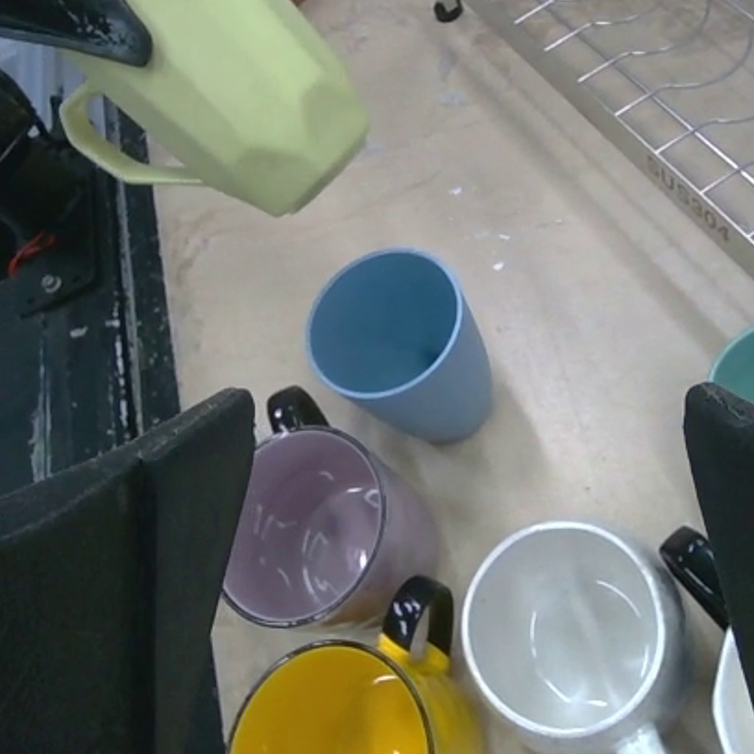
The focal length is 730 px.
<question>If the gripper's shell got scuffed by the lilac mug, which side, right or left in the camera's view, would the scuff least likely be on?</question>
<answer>right</answer>
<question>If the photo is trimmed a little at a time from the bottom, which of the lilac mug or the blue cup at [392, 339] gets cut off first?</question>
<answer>the lilac mug</answer>
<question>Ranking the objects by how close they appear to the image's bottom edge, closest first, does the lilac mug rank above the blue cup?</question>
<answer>yes</answer>
